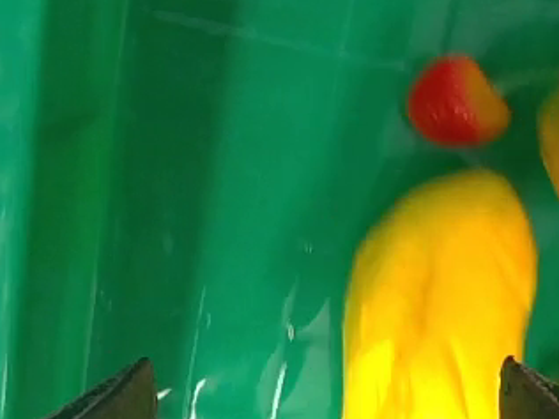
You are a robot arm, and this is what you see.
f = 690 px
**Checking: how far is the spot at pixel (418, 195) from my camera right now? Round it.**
7 in.

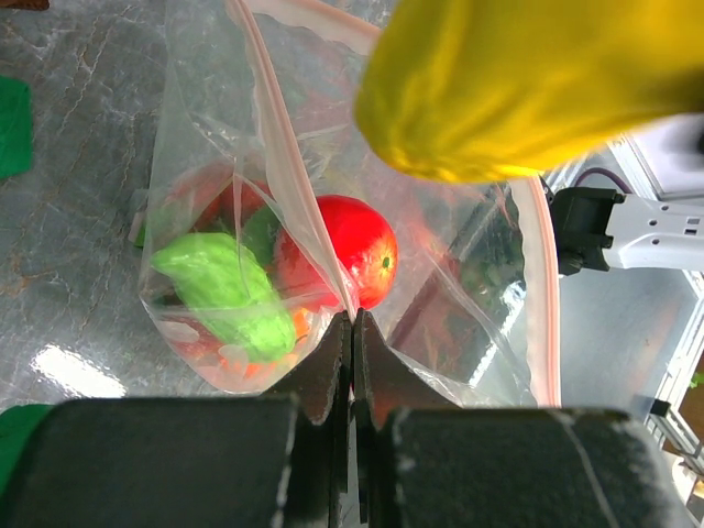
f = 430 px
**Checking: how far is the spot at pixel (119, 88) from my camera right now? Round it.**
14 in.

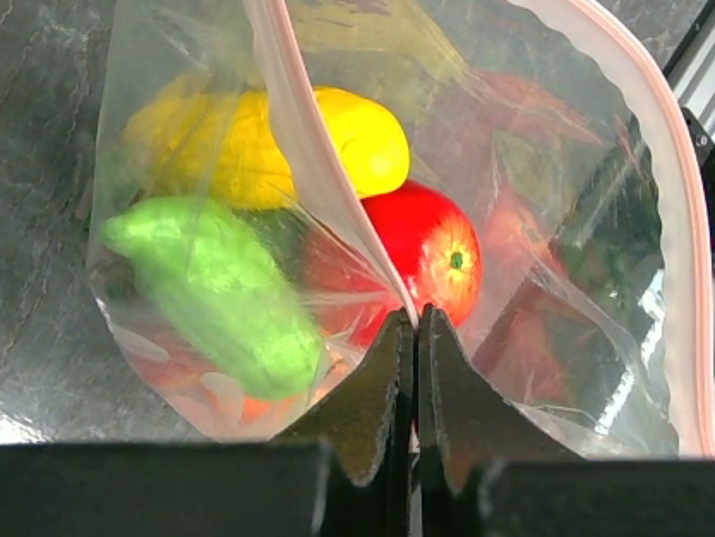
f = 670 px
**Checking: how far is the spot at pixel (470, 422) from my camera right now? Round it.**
3 in.

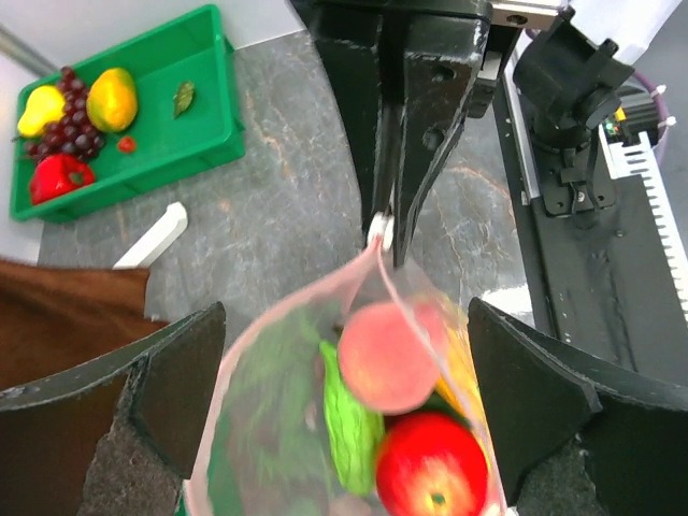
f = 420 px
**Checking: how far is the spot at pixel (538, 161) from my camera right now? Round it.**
18 in.

